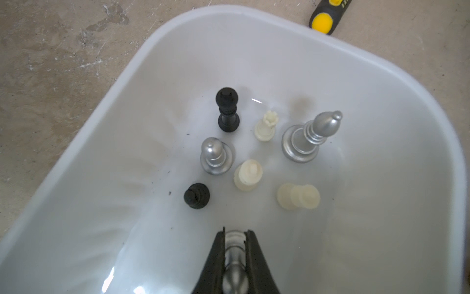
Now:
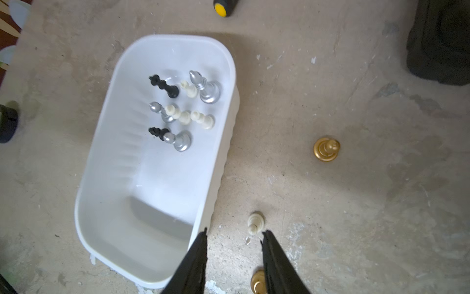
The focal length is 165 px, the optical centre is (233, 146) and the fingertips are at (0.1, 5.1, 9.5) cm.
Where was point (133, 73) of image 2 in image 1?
[169, 66]
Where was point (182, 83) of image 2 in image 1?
[268, 117]
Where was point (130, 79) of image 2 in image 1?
[159, 74]
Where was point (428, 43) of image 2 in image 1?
out of view
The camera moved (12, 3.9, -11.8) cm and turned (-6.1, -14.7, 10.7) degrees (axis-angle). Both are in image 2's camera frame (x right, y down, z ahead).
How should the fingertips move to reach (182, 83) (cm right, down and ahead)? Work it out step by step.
Same point in image 1: (268, 117)
Lens distortion: small
With the camera's turn undone = (268, 117) rotated by (6.1, 14.7, -10.7) degrees = (309, 84)
Shift in x = 309 - 182 = 127 px
Pixels from centre = 309 - 233 = 76 px
Depth = (focal length · move right - pixels from centre · move ahead) / shift = (165 · 12 - 76 · (-11.8)) / 127 = (1980 - (-896.8)) / 127 = 2876.8 / 127 = 22.7 cm
Right of the camera ≈ -7.1 cm
Down from the camera ≈ -8.1 cm
Offset = (right, down, depth) - fingertips = (-7.1, -8.1, 22.7) - (0.1, 5.1, 9.5) = (-7.2, -13.2, 13.2) cm
If I closed now, would that point be between the fingertips? no
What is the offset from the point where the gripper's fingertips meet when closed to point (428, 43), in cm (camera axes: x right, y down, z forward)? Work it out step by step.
Same point in image 1: out of view, so can't triangulate
Depth ≈ 14.3 cm
Right of the camera ≈ 16.9 cm
Down from the camera ≈ -8.4 cm
Offset = (right, down, depth) - fingertips = (16.9, -8.4, 14.3) - (0.1, 5.1, 9.5) = (16.8, -13.5, 4.8) cm
If I closed now, would that point be between the fingertips? no
